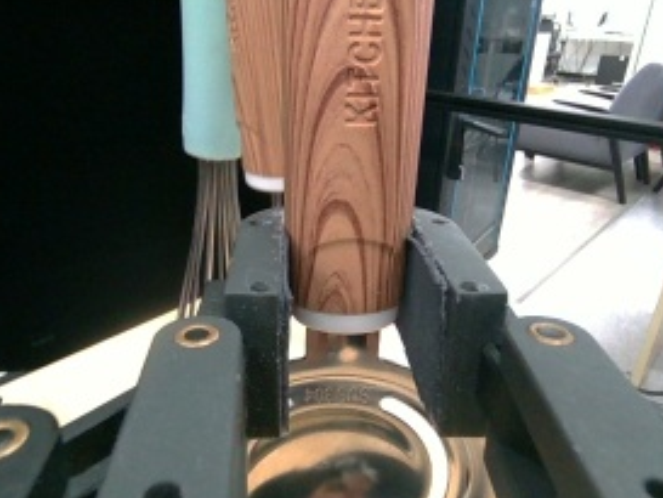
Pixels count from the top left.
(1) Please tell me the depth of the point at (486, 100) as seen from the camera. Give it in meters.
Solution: 1.143 meters
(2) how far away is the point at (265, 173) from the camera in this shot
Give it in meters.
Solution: 0.116 meters
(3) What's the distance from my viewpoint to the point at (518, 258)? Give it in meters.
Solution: 2.274 meters
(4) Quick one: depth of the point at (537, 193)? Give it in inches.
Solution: 120.7 inches
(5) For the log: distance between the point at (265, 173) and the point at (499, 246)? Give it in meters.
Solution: 2.385 meters
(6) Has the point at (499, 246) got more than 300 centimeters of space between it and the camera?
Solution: No
